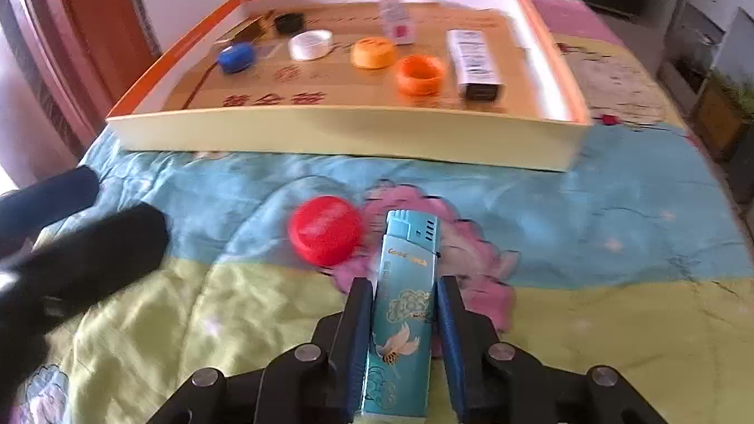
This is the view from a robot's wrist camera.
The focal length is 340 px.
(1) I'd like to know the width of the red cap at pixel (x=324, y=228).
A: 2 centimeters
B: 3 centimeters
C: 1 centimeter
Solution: B
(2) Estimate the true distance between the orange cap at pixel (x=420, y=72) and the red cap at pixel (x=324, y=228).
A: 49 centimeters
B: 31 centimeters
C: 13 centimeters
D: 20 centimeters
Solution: C
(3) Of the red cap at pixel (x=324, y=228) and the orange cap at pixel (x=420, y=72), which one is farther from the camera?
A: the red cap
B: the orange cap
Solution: B
